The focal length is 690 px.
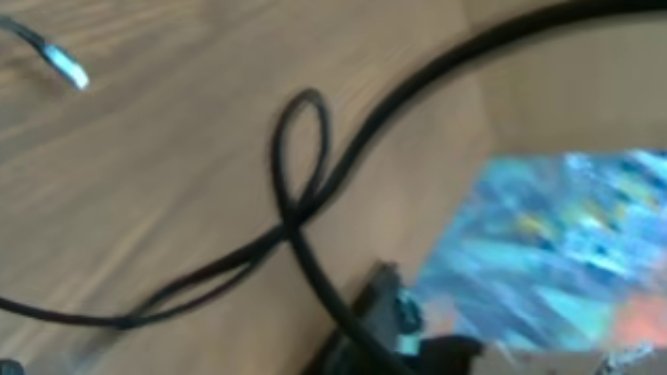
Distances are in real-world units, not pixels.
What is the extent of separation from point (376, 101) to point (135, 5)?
1.103 ft

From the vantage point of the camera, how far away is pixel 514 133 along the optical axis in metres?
1.04

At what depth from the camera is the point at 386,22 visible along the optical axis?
2.530 feet

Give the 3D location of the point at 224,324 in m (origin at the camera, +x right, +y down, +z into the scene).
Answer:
(-0.082, 0.102, 0.522)

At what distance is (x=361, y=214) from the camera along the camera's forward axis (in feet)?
2.31

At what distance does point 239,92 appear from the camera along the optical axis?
0.55m

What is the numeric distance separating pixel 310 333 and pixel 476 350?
0.17 metres

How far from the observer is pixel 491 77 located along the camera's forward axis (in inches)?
39.98

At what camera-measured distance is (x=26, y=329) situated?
1.253ft

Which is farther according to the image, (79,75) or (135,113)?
(135,113)

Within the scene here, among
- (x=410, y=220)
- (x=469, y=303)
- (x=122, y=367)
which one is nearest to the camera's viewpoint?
(x=122, y=367)

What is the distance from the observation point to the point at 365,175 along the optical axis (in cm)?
71.5

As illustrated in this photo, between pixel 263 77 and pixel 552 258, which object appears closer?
pixel 263 77

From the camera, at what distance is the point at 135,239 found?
17.73 inches

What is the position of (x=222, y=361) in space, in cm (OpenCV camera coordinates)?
(-8.3, 12.8, 51.8)

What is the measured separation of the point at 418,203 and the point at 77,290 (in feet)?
1.58

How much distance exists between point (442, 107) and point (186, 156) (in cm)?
47.6
